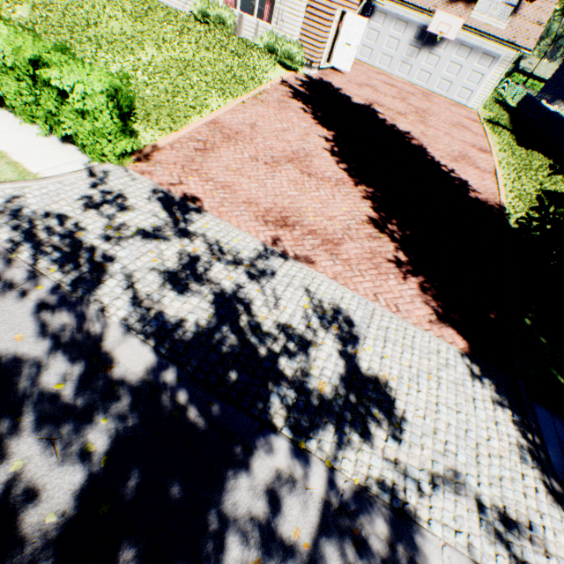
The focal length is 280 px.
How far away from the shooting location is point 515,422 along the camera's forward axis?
489cm

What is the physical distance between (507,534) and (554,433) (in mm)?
2274

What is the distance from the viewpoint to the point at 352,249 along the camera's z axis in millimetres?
6852

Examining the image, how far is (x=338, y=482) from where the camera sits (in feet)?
11.7

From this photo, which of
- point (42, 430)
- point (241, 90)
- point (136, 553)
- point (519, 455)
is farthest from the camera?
point (241, 90)

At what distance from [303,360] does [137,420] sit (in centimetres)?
242

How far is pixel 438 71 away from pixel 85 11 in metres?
20.2

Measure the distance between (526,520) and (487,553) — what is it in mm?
892

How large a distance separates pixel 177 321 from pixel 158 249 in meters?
1.63

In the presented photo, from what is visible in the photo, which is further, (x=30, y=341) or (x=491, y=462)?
(x=491, y=462)

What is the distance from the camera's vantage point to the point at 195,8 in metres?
13.3

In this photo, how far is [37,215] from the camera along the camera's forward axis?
511cm

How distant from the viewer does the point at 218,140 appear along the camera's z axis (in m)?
8.46

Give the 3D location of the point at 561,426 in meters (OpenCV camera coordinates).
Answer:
(4.99, 2.59, 5.03)

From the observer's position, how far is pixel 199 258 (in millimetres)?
5441

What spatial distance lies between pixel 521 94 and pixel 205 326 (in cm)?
4040

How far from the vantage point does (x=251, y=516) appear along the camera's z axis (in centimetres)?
313

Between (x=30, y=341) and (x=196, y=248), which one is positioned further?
(x=196, y=248)

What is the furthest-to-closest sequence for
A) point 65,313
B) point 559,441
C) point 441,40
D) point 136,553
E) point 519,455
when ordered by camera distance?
point 441,40 → point 559,441 → point 519,455 → point 65,313 → point 136,553

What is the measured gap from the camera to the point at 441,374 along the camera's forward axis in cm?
516

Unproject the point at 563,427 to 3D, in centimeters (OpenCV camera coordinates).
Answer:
(502, 260, 503)

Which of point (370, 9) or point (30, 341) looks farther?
point (370, 9)

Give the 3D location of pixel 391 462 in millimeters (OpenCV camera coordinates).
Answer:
(1519, 2495, 3904)
